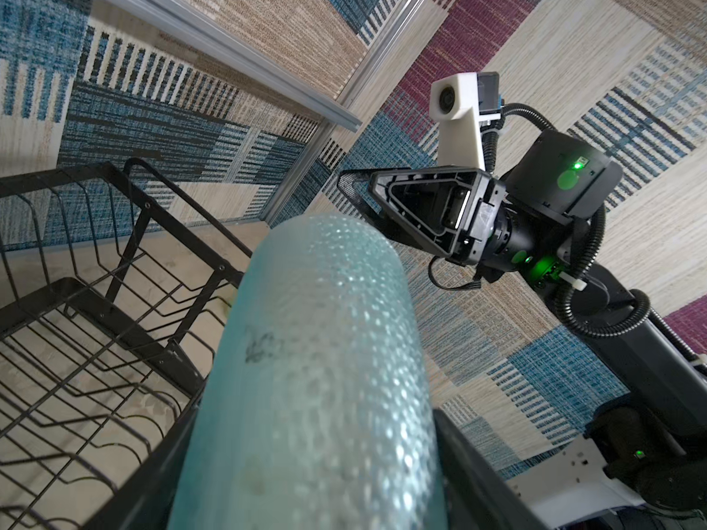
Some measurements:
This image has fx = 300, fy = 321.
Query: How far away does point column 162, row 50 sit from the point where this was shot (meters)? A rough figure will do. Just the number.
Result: 0.36
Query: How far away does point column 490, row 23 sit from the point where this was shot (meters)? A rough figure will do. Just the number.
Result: 0.64
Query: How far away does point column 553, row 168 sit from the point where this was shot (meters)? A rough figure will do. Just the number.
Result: 0.28
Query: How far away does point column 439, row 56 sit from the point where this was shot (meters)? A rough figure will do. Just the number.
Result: 0.68
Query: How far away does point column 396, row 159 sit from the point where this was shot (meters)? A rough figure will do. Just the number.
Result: 0.76
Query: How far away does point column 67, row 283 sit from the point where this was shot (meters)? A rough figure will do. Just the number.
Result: 0.33
